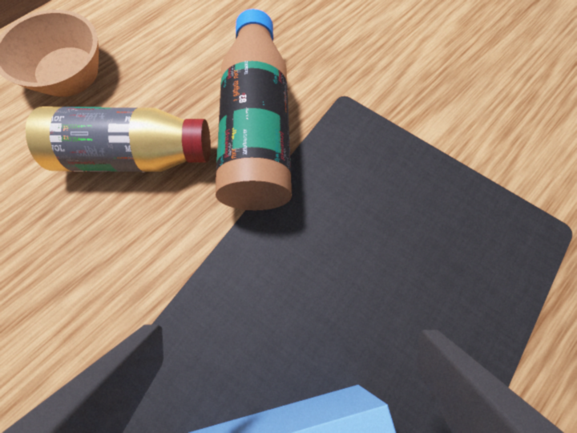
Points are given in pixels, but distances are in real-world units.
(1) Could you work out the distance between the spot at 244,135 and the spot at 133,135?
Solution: about 7 cm
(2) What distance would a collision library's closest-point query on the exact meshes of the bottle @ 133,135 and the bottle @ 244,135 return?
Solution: about 1 cm
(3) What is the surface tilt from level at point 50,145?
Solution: about 42°
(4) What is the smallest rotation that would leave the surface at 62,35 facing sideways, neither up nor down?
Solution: about 28°
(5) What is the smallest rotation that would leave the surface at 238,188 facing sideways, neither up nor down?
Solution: about 0°
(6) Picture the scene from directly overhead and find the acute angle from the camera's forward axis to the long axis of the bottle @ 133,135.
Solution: about 85°
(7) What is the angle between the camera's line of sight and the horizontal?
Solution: about 70°
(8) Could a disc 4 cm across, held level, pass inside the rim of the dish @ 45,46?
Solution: yes
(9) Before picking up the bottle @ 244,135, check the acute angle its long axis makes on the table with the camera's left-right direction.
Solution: about 88°
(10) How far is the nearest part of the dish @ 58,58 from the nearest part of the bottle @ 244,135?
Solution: about 10 cm
